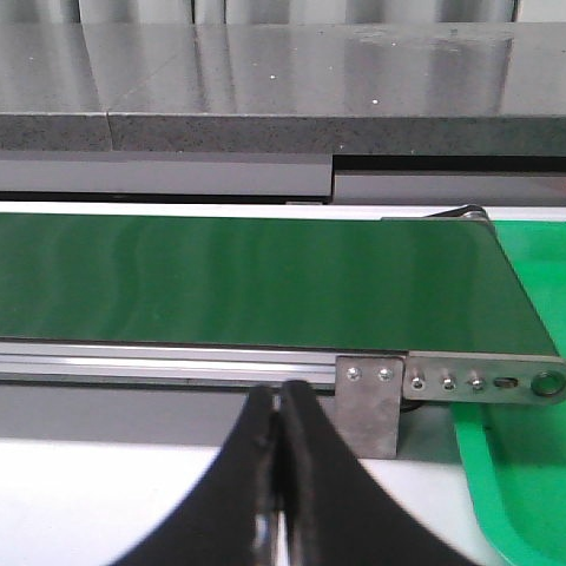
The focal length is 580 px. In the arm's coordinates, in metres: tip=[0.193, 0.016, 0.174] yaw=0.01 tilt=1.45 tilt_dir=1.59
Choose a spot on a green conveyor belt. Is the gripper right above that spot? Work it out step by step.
Green conveyor belt: at (197, 277)
Going straight down, the gripper lands: below the image
Offset right in the image: about -0.057 m
Offset up in the image: about 0.225 m
Image right, in the arm's axes = (cos(yaw), sin(yaw)) = (cos(0.01), sin(0.01)) = (1.000, 0.010)
Image up, in the arm's axes = (-sin(yaw), cos(yaw)) = (-0.010, 1.000)
Move = offset right * image right + offset up * image up = -0.057 * (1.000, 0.010) + 0.225 * (-0.010, 1.000) = (-0.059, 0.224) m
New position = tip + move = (0.193, 0.016) + (-0.059, 0.224) = (0.134, 0.240) m
Length of the move = sqrt((-0.059)^2 + 0.224^2) = 0.232 m
Lined up (within 0.02 m)? 0.232 >= 0.02, so no
